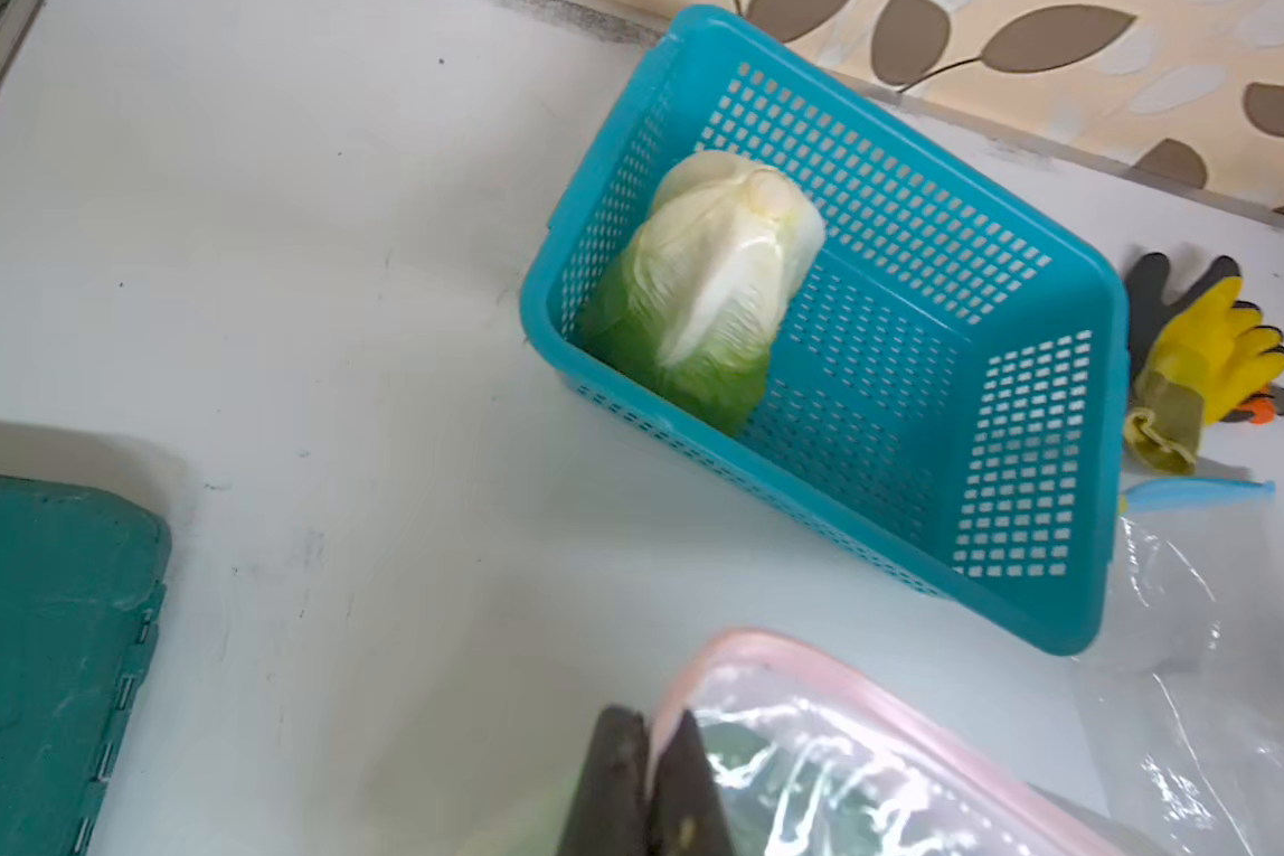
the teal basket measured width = 36 cm
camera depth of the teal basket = 54 cm
